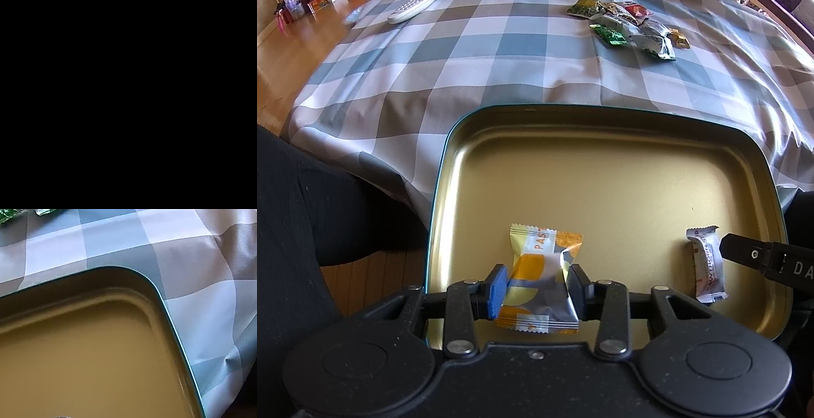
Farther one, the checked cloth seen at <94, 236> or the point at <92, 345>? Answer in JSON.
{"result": "checked cloth seen at <94, 236>"}

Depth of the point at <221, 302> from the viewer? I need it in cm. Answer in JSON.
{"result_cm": 24.9}

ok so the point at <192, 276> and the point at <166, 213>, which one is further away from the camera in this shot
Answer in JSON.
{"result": "point at <166, 213>"}

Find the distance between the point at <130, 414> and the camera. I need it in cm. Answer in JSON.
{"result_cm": 19.0}

